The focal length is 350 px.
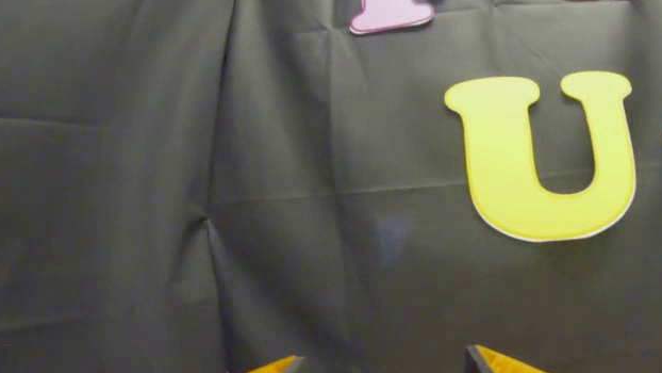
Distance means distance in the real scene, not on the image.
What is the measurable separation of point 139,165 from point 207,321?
0.428 metres

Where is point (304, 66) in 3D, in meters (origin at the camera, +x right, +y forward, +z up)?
(-0.072, 0.788, 0.332)

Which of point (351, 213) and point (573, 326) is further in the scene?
point (351, 213)

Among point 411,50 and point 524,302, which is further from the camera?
point 411,50

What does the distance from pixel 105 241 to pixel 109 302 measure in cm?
13.5

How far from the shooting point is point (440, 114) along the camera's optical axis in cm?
60.9

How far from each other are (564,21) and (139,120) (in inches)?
37.20

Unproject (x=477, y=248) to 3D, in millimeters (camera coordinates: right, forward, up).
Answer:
(250, 537, -123)

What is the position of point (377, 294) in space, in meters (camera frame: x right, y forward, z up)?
(0.085, 0.620, -0.237)

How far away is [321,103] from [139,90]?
439 millimetres

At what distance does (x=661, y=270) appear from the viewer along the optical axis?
351 mm

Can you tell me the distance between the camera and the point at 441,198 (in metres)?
0.585

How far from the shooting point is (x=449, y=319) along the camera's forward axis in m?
0.541

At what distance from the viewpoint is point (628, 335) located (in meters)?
0.361

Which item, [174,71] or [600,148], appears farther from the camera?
[174,71]

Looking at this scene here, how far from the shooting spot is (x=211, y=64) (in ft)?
2.857

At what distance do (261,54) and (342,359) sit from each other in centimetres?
87.6

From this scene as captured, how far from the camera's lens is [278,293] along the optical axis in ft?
2.407

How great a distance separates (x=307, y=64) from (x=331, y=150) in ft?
0.889

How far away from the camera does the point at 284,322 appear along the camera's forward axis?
727mm

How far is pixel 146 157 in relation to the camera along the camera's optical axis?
681 millimetres
